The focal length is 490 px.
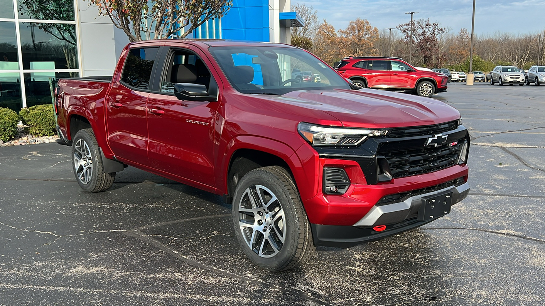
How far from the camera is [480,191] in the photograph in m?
6.40

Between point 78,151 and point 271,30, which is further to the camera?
point 271,30

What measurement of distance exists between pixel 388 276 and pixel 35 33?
12.6 metres

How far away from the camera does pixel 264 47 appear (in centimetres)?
515

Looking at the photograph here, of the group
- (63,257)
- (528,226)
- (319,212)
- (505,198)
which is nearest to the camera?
(319,212)

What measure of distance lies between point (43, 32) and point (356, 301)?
12826 millimetres

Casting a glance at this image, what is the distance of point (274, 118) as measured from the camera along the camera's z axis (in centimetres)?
372

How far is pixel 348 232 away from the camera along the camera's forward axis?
3.47 metres

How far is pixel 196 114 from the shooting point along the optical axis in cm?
447

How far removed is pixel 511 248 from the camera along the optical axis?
4.44m

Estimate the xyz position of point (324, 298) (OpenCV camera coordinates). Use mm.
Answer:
(374, 1045, 3490)

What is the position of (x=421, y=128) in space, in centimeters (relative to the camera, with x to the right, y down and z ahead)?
(113, -19, 370)

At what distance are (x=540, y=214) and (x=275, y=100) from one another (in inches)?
137

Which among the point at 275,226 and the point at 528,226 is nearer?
the point at 275,226

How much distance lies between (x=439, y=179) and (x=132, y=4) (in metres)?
9.40

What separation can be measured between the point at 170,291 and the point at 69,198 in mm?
3197

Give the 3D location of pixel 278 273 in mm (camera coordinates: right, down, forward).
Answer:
(49, 971, 3914)

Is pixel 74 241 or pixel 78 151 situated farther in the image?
pixel 78 151

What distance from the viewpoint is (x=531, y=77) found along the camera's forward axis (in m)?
40.6

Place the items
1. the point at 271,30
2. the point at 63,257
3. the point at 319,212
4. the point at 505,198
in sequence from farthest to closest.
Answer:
the point at 271,30 > the point at 505,198 > the point at 63,257 > the point at 319,212

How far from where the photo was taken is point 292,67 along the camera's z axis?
5084 mm

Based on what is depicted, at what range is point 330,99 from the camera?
4.12 metres

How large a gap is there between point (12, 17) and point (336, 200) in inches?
491
